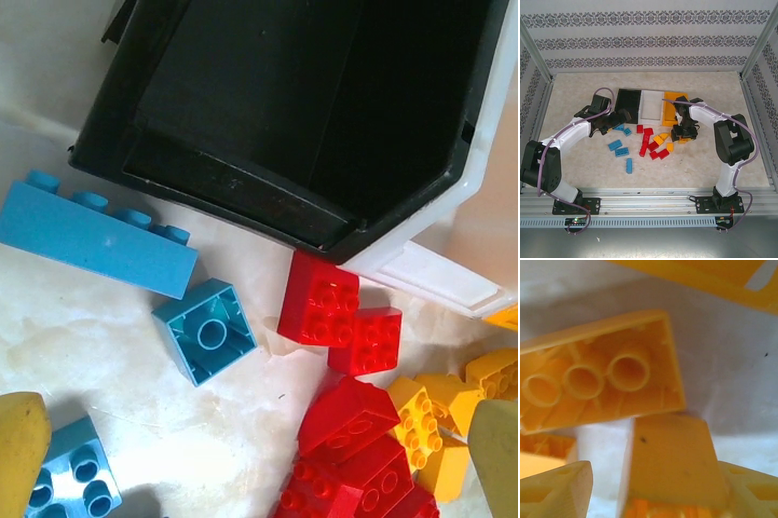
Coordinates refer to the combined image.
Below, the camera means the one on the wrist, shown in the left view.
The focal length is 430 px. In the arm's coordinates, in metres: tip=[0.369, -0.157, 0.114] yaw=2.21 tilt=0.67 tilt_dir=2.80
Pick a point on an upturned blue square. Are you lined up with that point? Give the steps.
Upturned blue square: pixel (204, 331)
Spot straight below the gripper: (127, 323)
Offset right in the image ≈ 0.027 m
Offset up in the image ≈ -0.002 m
Image right, in the arm's axes = (cos(yaw), sin(yaw)) = (cos(2.21), sin(2.21)) = (-0.597, 0.803)
Image up, in the arm's axes = (-sin(yaw), cos(yaw)) = (-0.803, -0.597)
Move = offset right * image right + offset up * image up = 0.027 * (-0.597, 0.803) + (-0.002) * (-0.803, -0.597) = (-0.015, 0.023) m
New position = tip + move = (0.369, -0.157) + (-0.015, 0.023) = (0.354, -0.134) m
Distance to move = sqrt((-0.015)^2 + 0.023^2) = 0.027 m
Lined up (within 0.02 m)? 0.027 >= 0.02, so no
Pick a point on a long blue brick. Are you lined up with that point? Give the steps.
Long blue brick: pixel (91, 232)
Spot straight below the gripper: (127, 323)
Offset right in the image ≈ -0.019 m
Offset up in the image ≈ 0.039 m
Image right, in the arm's axes = (cos(yaw), sin(yaw)) = (cos(2.21), sin(2.21)) = (-0.597, 0.803)
Image up, in the arm's axes = (-sin(yaw), cos(yaw)) = (-0.803, -0.597)
Move = offset right * image right + offset up * image up = -0.019 * (-0.597, 0.803) + 0.039 * (-0.803, -0.597) = (-0.020, -0.039) m
New position = tip + move = (0.369, -0.157) + (-0.020, -0.039) = (0.349, -0.196) m
Distance to move = sqrt((-0.020)^2 + (-0.039)^2) = 0.044 m
Lined up (within 0.02 m)? 0.044 >= 0.02, so no
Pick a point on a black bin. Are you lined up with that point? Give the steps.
Black bin: pixel (296, 97)
Spot straight below the gripper: (127, 323)
Offset right in the image ≈ 0.081 m
Offset up in the image ≈ 0.102 m
Image right, in the arm's axes = (cos(yaw), sin(yaw)) = (cos(2.21), sin(2.21)) = (-0.597, 0.803)
Image up, in the arm's axes = (-sin(yaw), cos(yaw)) = (-0.803, -0.597)
Move = offset right * image right + offset up * image up = 0.081 * (-0.597, 0.803) + 0.102 * (-0.803, -0.597) = (-0.130, 0.004) m
New position = tip + move = (0.369, -0.157) + (-0.130, 0.004) = (0.239, -0.153) m
Distance to move = sqrt((-0.130)^2 + 0.004^2) = 0.130 m
Lined up (within 0.02 m)? 0.130 >= 0.02, so no
